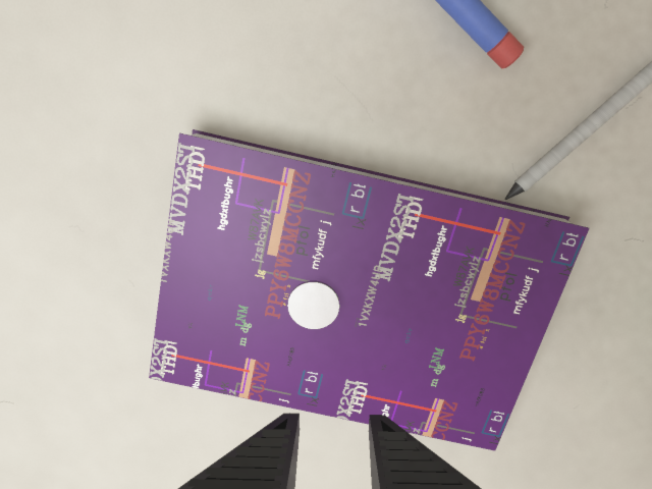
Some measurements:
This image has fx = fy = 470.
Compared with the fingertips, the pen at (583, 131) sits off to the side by 112 millimetres to the right.
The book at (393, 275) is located 107 millimetres from the end effector's fingertips.
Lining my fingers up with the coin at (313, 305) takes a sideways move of 11 millimetres to the left.
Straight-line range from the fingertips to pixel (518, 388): 152 millimetres.
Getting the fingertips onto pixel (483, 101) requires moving 68 millimetres to the right, 78 millimetres up and 126 millimetres forward.
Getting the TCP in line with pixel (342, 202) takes 3 millimetres to the right and 35 millimetres up.
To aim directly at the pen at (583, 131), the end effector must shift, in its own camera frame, up.
